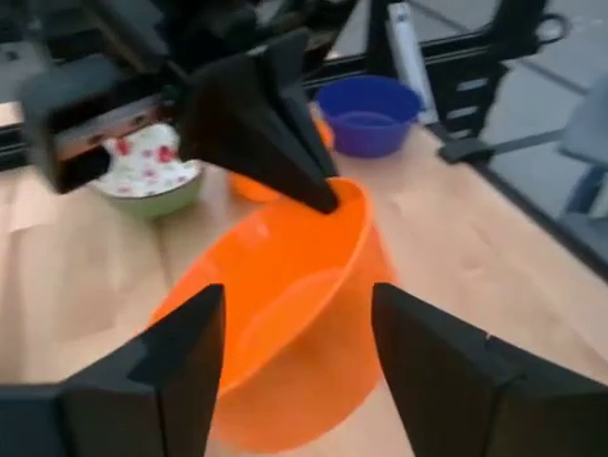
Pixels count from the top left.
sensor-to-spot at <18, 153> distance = 46.7 centimetres
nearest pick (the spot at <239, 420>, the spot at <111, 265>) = the spot at <239, 420>
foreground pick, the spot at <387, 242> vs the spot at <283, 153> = the spot at <283, 153>
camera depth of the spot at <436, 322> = 8.1 centimetres
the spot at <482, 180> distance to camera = 45.6 centimetres
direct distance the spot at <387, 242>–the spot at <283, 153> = 22.5 centimetres
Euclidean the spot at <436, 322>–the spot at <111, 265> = 34.6 centimetres
